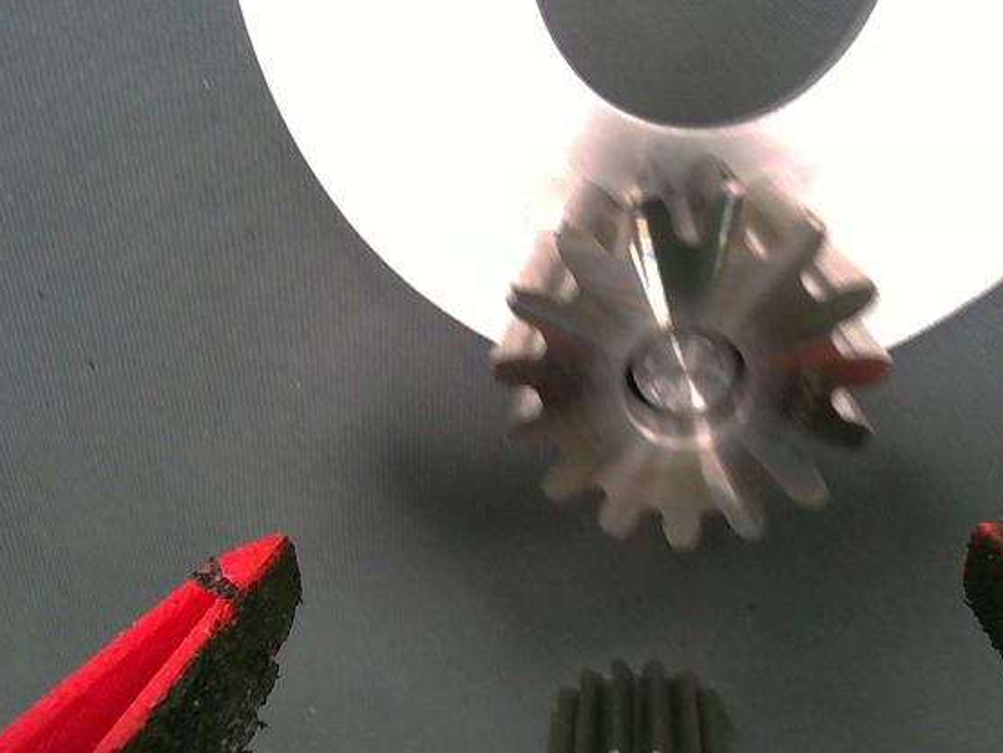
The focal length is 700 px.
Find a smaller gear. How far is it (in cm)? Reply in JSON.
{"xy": [640, 748], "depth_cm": 15.1}
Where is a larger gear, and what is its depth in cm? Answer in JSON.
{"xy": [688, 388], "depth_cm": 9.6}
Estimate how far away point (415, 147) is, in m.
0.104
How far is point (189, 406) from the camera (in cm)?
13.5
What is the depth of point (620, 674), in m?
0.169
